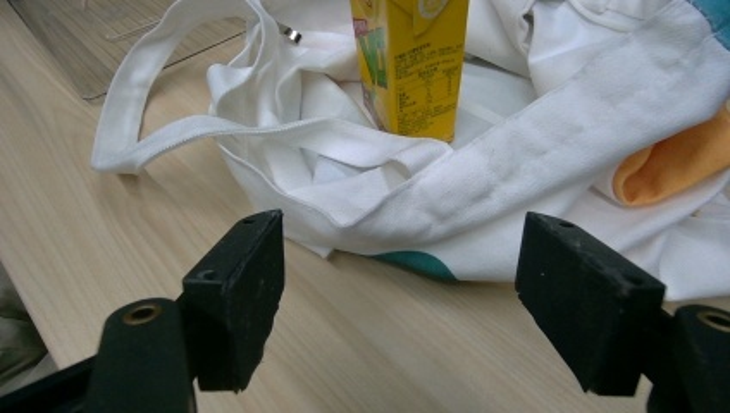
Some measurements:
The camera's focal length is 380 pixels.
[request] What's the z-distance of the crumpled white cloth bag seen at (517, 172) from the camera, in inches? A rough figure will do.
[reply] About 7in.
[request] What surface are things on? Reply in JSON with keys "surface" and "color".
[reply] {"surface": "wood-grain tabletop", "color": "light beige"}
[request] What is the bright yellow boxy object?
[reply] It is a drink carton.
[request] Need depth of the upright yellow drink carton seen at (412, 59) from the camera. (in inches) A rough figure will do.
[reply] About 7in.
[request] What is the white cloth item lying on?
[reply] The white cloth item is lying on a light wooden table.
